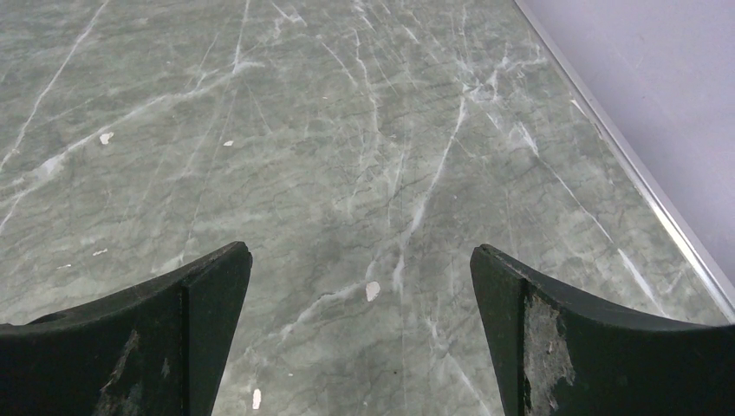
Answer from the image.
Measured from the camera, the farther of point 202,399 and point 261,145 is point 261,145.
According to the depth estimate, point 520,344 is 10 centimeters from the camera.
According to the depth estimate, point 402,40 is 32 centimeters from the camera.
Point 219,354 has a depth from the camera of 12 centimeters.
